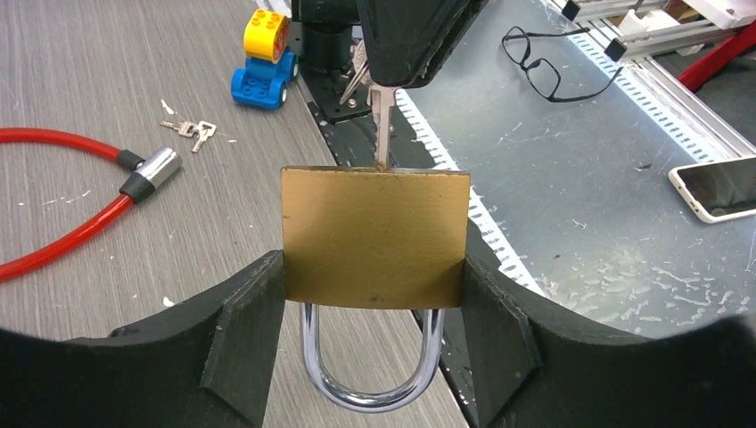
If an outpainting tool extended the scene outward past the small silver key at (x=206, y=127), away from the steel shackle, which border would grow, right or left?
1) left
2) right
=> 1)
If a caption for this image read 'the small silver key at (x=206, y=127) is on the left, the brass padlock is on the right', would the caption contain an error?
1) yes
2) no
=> 2)
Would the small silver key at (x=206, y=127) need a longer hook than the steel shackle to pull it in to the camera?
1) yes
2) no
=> 1)
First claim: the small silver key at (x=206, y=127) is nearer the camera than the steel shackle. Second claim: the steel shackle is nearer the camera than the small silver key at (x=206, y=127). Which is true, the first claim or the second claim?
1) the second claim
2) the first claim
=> 1)
